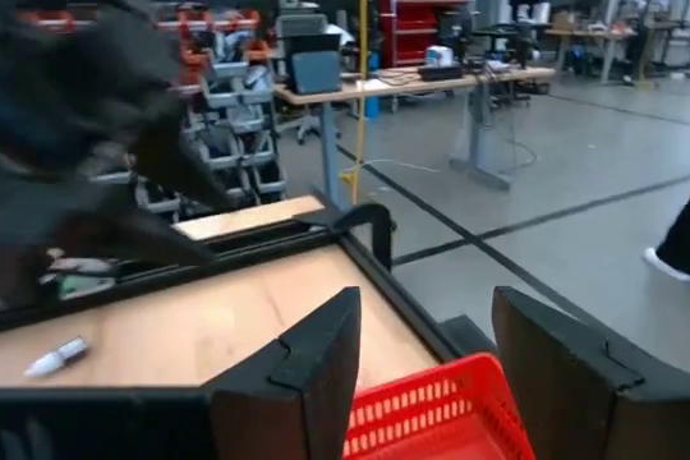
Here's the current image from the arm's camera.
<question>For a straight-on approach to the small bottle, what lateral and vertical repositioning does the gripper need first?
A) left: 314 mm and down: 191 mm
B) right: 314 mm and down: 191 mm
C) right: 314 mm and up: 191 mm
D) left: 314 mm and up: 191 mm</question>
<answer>A</answer>
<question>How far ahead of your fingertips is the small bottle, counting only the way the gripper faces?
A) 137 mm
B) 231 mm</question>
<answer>B</answer>
